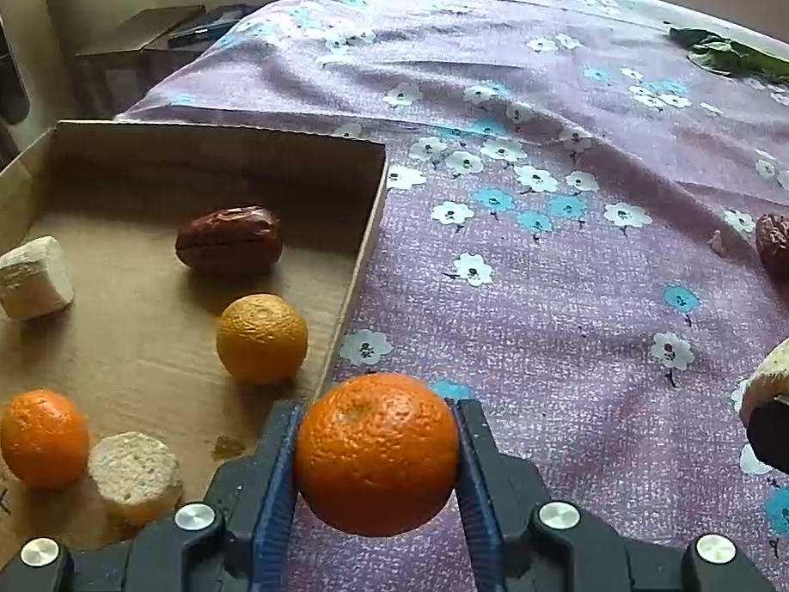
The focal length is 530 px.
(1) Looking from the orange at (376,463) in the image, is the white chunk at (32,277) up or down?
Solution: up
(2) If the robot picked up the white chunk, would it need to carry it left or right to reach the orange at (376,463)?
Solution: right
(3) In the wrist camera image, does the orange at (376,463) need to be moved right or left to be at the cardboard tray at (131,350)?
Solution: left
(4) Is the orange at (376,463) supposed to come closer to the camera or go farther from the camera to get to the white chunk?
Solution: farther
(5) Is the orange at (376,463) narrow enough for a 0.02 m grip?
Solution: no
(6) The orange at (376,463) stays put while the cardboard tray at (131,350) is moved to it. Is that move closer to the camera or farther from the camera?
Solution: closer
